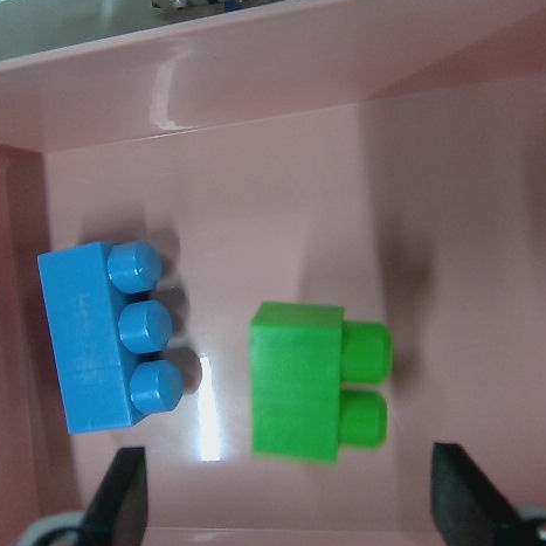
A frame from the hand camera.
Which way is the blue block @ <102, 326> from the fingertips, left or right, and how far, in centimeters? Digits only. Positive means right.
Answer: -8.6
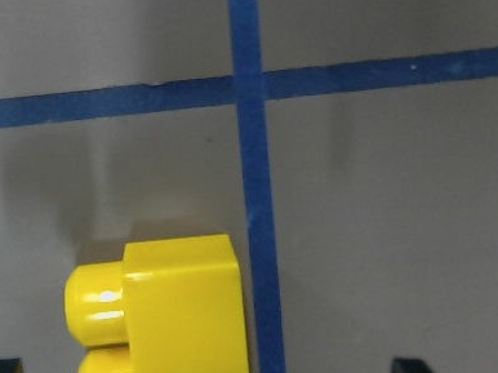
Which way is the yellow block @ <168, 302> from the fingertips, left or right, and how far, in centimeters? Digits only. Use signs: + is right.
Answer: -1.2
